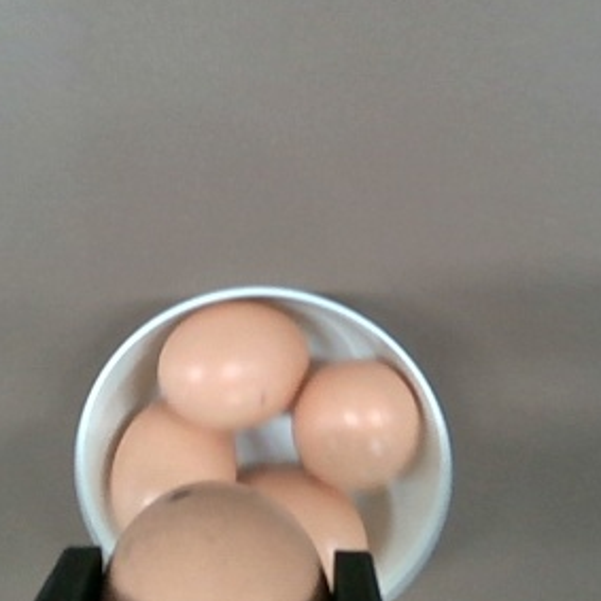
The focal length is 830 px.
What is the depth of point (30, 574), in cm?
32.2
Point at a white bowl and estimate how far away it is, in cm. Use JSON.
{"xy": [404, 514], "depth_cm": 27.3}
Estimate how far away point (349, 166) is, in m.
0.287
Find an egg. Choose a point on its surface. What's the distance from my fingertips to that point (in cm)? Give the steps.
Where the fingertips would meet: at (220, 595), depth ≈ 16.4 cm
Egg: at (234, 362), depth ≈ 25.0 cm
Forward = object depth - fingertip depth = 25.0 - 16.4 = 8.6 cm
Right of the fingertips ≈ -0.1 cm
Down from the fingertips ≈ -4.0 cm
Straight-line distance = √(forward² + right² + down²) = √(8.6² + (-0.1)² + (-4.0)²) = 9.5 cm
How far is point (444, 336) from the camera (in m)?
0.298
